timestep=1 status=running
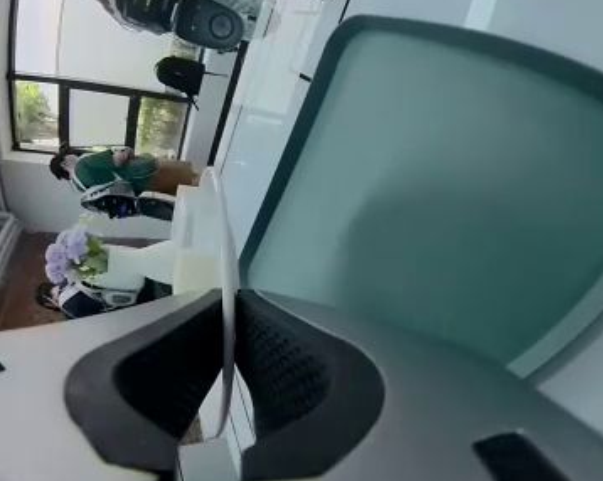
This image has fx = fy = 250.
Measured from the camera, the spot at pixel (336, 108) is 0.7 ft away.
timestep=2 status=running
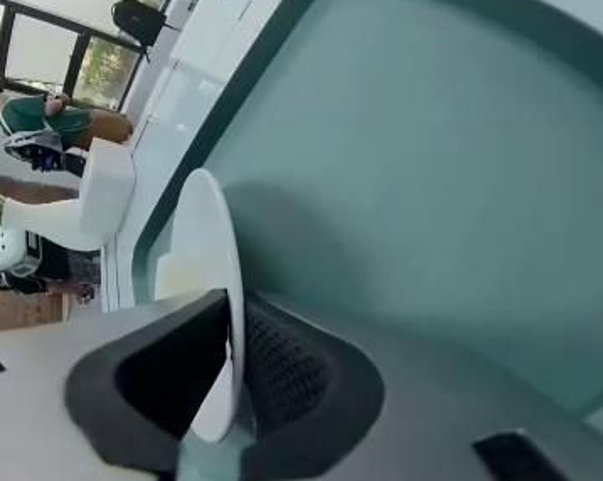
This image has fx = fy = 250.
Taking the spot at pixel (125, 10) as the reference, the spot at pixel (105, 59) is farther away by 1.3 ft.
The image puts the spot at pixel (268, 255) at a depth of 0.5 ft.
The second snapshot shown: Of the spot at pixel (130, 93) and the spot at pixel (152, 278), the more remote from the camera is the spot at pixel (130, 93).
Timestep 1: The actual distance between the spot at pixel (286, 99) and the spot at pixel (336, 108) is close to 0.3 ft.
